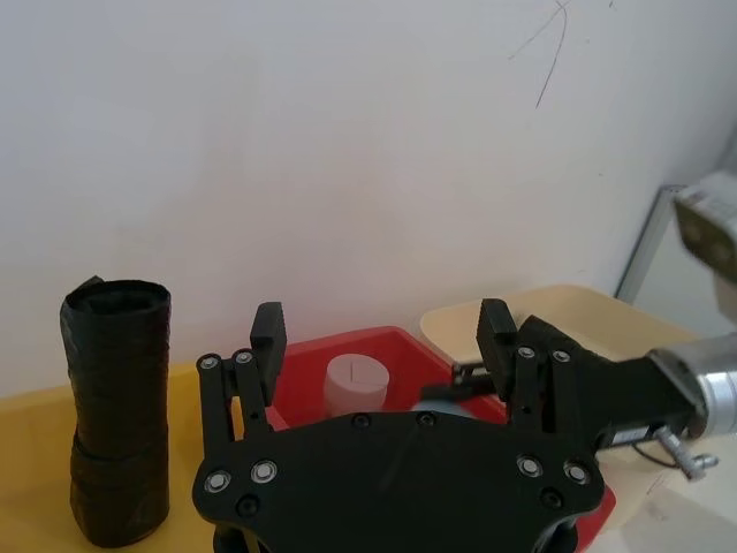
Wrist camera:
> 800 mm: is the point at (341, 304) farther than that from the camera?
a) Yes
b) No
b
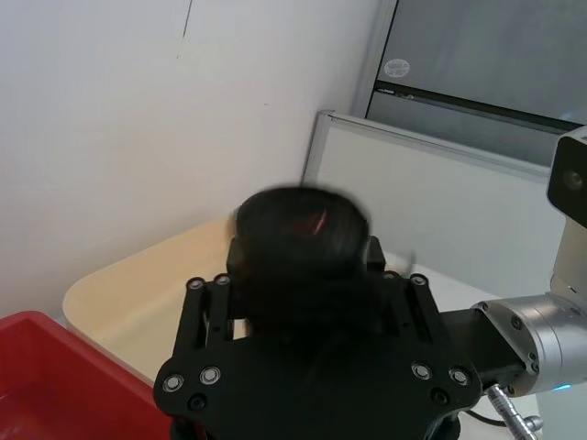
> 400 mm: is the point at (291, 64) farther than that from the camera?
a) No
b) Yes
b
